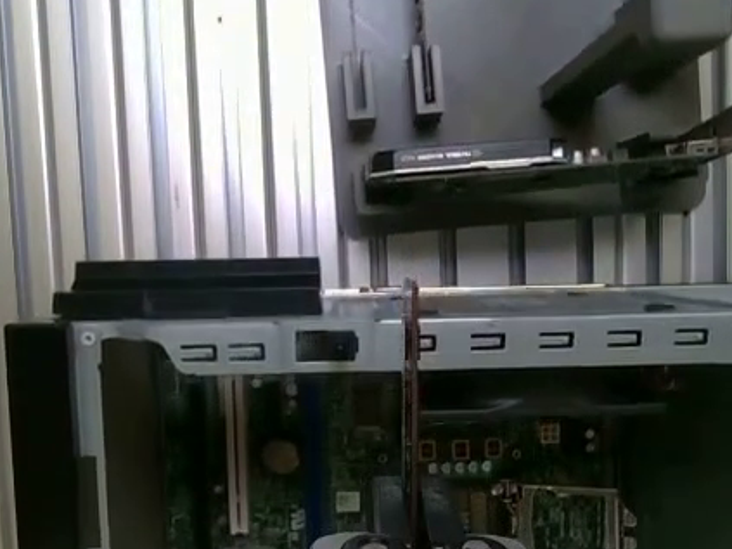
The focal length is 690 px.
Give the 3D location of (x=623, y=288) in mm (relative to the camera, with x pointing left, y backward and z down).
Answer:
(-144, -383, 8)

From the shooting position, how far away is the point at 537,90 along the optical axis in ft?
1.23

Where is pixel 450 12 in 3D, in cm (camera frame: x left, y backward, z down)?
(-4.5, -37.4, -14.0)

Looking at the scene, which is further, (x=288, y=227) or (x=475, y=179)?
(x=288, y=227)

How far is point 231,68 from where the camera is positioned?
38.0cm

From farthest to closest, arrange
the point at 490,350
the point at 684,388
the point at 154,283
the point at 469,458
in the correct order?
the point at 469,458 → the point at 684,388 → the point at 154,283 → the point at 490,350

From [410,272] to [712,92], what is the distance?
0.651ft

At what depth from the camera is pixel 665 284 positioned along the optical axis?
39.2 cm

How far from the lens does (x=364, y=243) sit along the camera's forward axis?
0.38 meters

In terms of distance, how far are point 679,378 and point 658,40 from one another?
15.1 cm

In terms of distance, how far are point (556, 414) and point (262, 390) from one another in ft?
0.60

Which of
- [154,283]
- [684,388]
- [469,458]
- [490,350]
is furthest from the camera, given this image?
[469,458]

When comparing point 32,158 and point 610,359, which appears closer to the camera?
point 610,359

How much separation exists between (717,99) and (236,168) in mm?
274

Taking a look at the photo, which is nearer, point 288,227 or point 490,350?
point 490,350

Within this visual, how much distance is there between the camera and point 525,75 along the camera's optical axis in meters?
0.38

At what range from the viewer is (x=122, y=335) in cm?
21.5

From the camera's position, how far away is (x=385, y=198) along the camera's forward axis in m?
0.34

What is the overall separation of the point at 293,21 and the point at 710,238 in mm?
265

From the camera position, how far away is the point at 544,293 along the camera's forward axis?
0.36 metres

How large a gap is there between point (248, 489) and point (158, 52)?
24.3 cm

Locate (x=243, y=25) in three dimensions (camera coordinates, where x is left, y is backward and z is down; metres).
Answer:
(0.067, -0.380, -0.136)

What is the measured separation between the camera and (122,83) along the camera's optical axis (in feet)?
1.24
